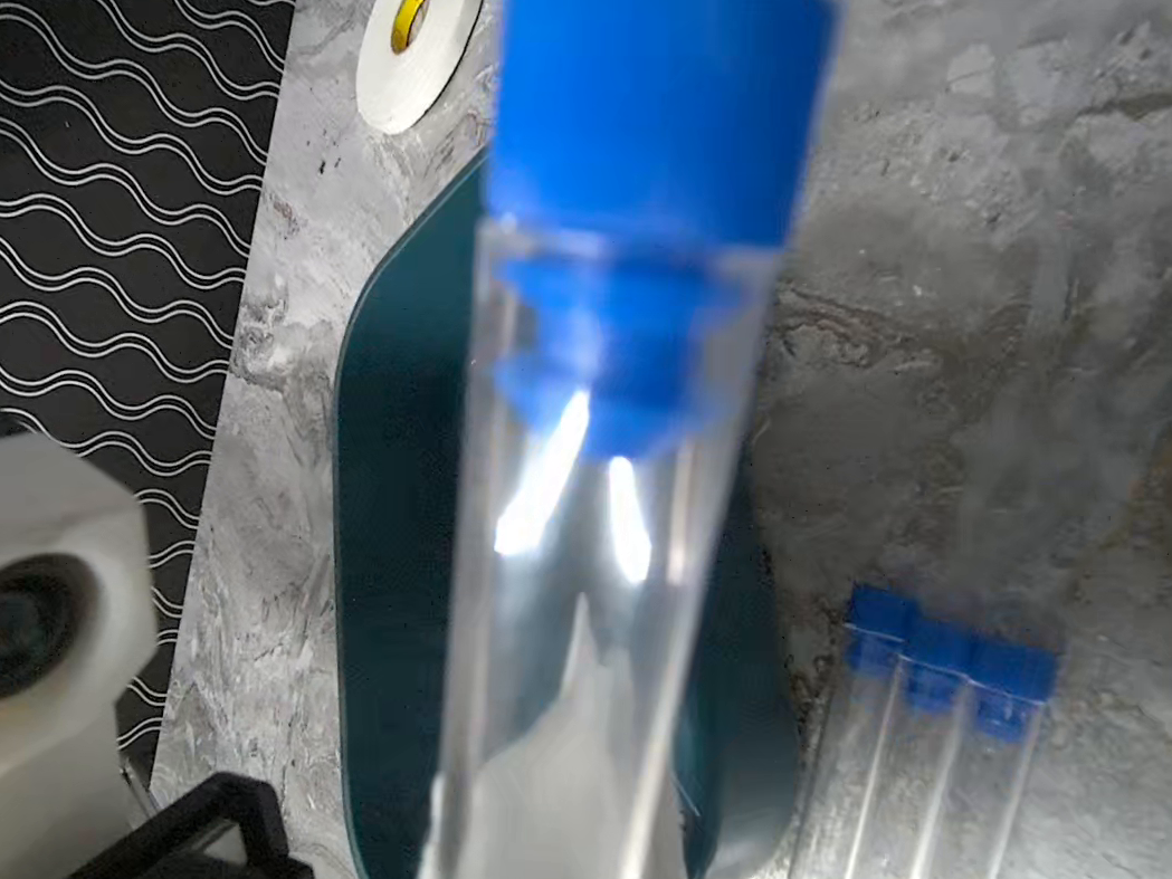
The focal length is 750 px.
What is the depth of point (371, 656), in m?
0.313
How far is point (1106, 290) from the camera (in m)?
0.174
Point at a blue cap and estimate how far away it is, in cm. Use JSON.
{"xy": [939, 647], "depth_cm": 18.2}
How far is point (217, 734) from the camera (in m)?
0.563
